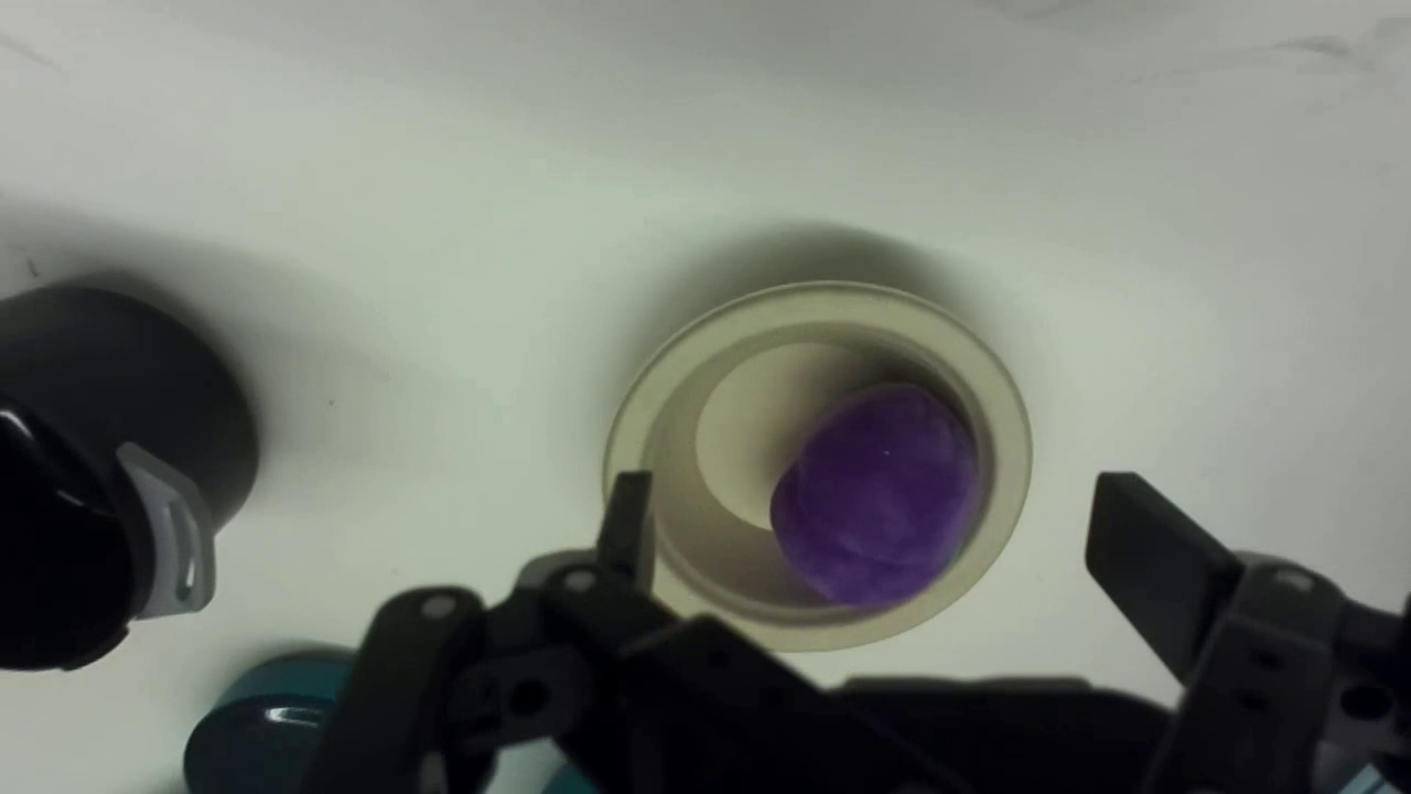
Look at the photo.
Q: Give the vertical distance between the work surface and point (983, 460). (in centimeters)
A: ~3.4cm.
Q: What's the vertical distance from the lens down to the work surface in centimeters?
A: ~29.4cm.
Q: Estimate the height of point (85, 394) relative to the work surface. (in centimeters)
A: ~6.5cm.
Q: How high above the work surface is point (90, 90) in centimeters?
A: ~0.0cm.
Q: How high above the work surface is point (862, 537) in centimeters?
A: ~6.4cm.
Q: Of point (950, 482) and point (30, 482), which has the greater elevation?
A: Point (30, 482).
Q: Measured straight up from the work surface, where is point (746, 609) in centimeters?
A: ~3.6cm.
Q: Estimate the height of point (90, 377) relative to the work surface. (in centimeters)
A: ~5.6cm.
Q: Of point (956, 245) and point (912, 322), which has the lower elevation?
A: Point (956, 245).
